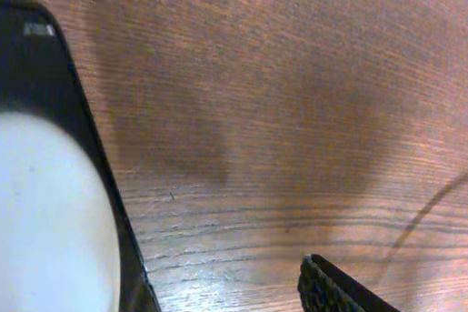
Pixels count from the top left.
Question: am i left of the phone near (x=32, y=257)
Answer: no

